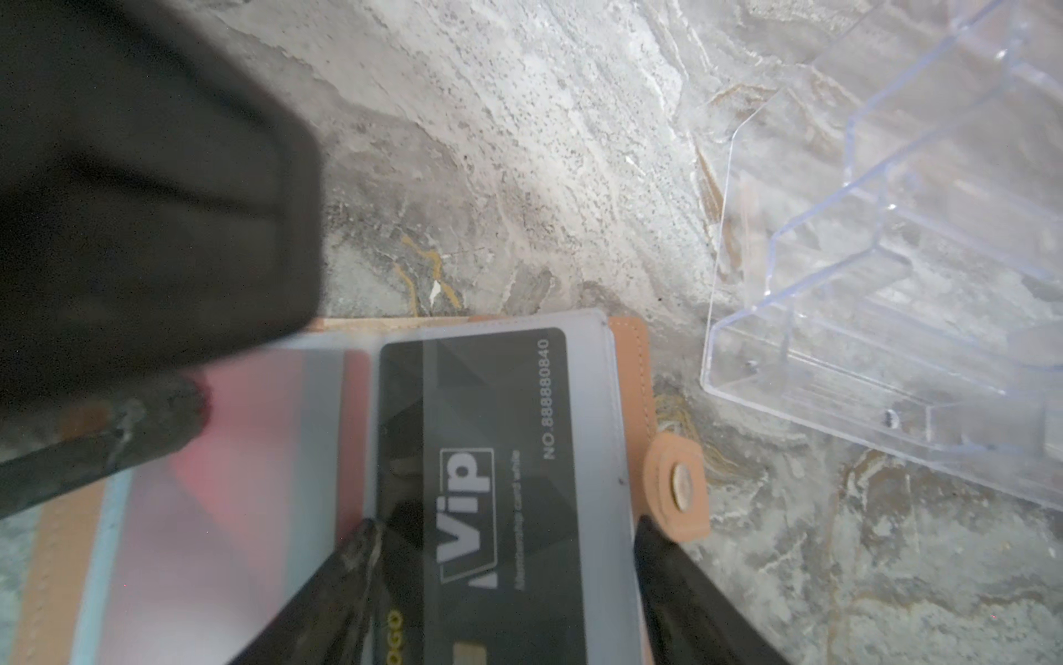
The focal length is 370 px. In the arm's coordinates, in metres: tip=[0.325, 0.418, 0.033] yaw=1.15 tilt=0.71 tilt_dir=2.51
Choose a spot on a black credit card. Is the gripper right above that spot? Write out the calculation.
Black credit card: at (474, 460)
Where the gripper would land: (512, 538)
Offset right in the picture: about -0.010 m
Offset up in the picture: about 0.017 m
Picture right, in the arm's axes = (cos(yaw), sin(yaw)) = (cos(1.15), sin(1.15)) = (0.408, 0.913)
Picture up, in the arm's axes = (-sin(yaw), cos(yaw)) = (-0.913, 0.408)
Move = offset right * picture right + offset up * picture up = -0.010 * (0.408, 0.913) + 0.017 * (-0.913, 0.408) = (-0.020, -0.002) m
Target = tip + move = (0.325, 0.418) + (-0.020, -0.002) = (0.305, 0.416) m
Length of the move = sqrt((-0.020)^2 + (-0.002)^2) = 0.02010 m
Lined up (within 0.02 m)? 0.02010 >= 0.02, so no
